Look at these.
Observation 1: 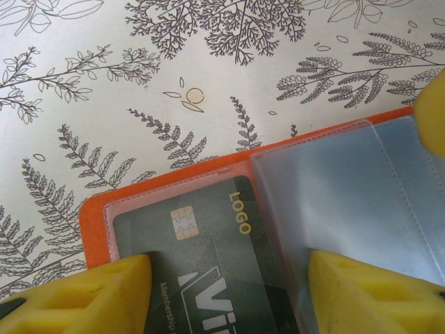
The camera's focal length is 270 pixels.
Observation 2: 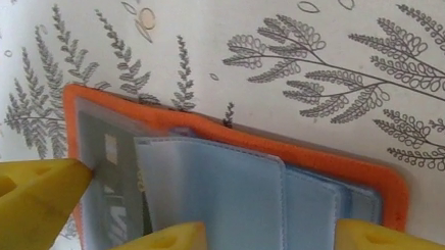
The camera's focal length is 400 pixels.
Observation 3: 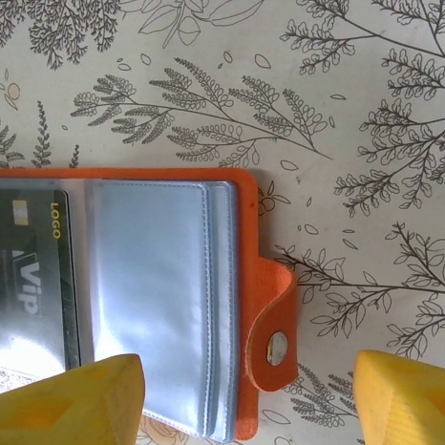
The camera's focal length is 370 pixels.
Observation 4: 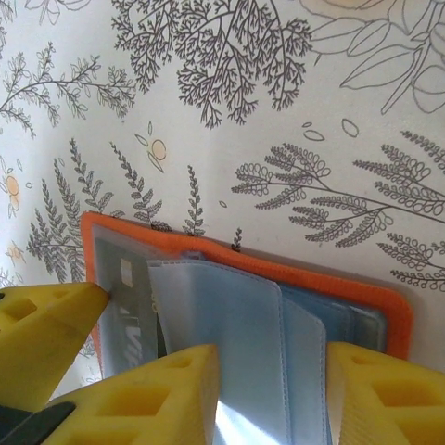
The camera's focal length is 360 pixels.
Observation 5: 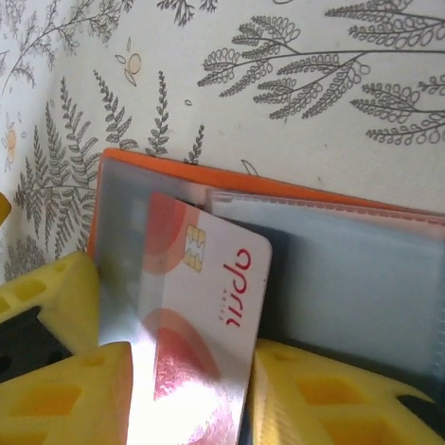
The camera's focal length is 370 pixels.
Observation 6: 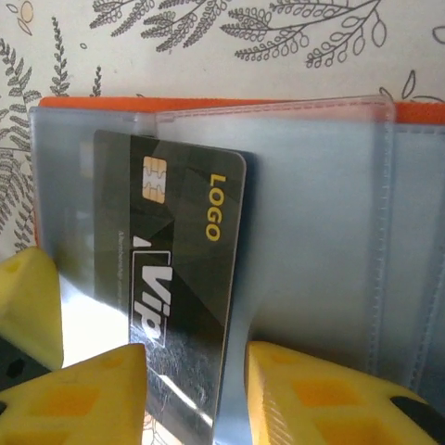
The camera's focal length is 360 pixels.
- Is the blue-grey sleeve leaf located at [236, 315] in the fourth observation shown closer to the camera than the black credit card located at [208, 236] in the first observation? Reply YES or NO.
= NO.
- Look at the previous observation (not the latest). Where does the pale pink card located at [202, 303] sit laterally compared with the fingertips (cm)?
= right 0.3
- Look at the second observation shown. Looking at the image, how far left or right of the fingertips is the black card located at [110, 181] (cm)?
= left 6.3
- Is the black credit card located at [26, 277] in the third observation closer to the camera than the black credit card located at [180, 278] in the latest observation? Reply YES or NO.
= NO.
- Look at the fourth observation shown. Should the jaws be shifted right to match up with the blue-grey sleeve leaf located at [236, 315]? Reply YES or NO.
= NO.
